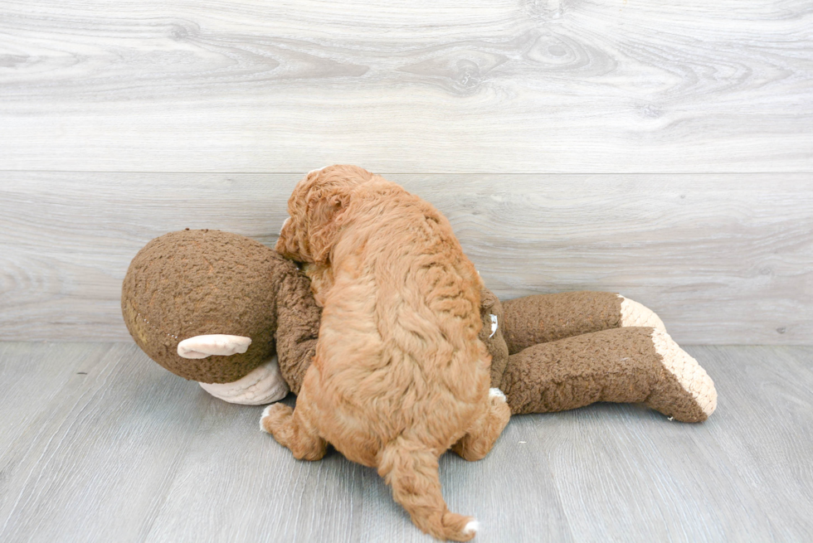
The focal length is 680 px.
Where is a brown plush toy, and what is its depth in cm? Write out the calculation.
Location: (275, 308)
Endpoints: (122, 300), (707, 375)
Apparent size = sqrt((707 - 122)^2 + (375 - 300)^2) = 590 px
Real size: about 56.0 cm
Distance = focal length * real size / apparent size = 680 * 56.0 / 590 = 64.5 cm
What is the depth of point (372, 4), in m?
0.658
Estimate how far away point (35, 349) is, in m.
0.785
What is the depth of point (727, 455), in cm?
62.6
